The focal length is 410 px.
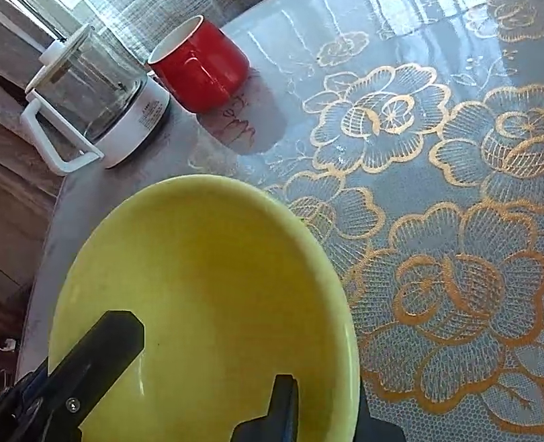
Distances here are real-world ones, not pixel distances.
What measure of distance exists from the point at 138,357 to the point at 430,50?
1.015 ft

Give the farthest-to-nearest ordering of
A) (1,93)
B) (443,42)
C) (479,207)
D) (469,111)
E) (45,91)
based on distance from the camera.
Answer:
(1,93) → (45,91) → (443,42) → (469,111) → (479,207)

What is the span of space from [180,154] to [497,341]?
0.361 meters

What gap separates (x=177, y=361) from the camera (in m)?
0.141

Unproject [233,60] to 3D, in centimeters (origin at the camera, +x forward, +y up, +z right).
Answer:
(42.0, 17.3, -4.4)

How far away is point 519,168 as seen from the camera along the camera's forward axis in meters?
0.204

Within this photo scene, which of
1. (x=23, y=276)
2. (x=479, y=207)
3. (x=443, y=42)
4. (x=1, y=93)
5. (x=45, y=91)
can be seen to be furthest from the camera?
(x=23, y=276)

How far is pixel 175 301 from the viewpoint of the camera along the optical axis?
0.143m

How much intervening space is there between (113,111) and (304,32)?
252 millimetres

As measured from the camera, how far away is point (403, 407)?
172 mm

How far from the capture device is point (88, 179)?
57.7 centimetres

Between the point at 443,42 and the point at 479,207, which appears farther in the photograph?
the point at 443,42

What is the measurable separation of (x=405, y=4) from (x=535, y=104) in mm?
213

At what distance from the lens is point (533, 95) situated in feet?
0.735

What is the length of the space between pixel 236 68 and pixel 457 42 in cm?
22.9

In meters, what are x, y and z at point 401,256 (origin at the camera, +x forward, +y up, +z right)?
(0.218, -0.019, 0.071)

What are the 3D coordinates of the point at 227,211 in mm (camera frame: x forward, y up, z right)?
(128, 3, -14)

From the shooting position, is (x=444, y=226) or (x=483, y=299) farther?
(x=444, y=226)

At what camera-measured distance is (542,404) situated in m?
0.136

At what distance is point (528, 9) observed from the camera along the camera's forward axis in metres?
0.272

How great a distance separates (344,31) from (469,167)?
0.244 meters

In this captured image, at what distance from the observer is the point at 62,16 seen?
0.801 meters

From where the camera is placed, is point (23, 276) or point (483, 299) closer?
point (483, 299)
